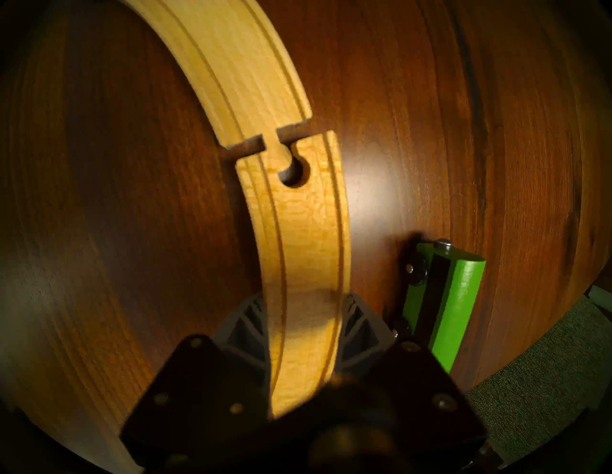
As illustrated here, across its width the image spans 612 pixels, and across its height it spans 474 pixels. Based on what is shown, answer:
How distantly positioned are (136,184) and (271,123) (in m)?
0.065

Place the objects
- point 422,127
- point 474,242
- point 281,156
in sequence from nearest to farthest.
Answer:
1. point 281,156
2. point 422,127
3. point 474,242

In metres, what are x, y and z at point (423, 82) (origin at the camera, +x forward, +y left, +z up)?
(0.113, -0.066, 0.083)

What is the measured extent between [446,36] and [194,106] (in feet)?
0.480

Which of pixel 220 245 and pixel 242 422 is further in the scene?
pixel 220 245

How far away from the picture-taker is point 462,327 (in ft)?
0.362

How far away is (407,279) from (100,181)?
0.162 metres

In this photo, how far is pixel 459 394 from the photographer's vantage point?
2.02 inches

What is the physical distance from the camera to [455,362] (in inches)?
6.87

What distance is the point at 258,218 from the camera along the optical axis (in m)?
0.094

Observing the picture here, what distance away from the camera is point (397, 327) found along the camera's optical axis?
134 millimetres

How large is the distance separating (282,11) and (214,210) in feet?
0.323

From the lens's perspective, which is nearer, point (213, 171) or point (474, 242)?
point (213, 171)

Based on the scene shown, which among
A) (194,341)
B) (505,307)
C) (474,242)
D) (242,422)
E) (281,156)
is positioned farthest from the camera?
(505,307)

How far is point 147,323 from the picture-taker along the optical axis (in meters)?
0.110

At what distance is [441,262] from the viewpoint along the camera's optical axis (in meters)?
0.110

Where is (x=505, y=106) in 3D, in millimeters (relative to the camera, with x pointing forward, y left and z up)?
(129, -139, 88)

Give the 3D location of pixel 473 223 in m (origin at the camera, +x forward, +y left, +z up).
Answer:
(0.142, -0.113, 0.007)

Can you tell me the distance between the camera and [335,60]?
0.334 feet

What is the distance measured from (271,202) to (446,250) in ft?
0.304

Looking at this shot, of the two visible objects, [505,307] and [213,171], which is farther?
[505,307]

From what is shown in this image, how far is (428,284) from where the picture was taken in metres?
0.119

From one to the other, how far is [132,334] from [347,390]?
11.5cm
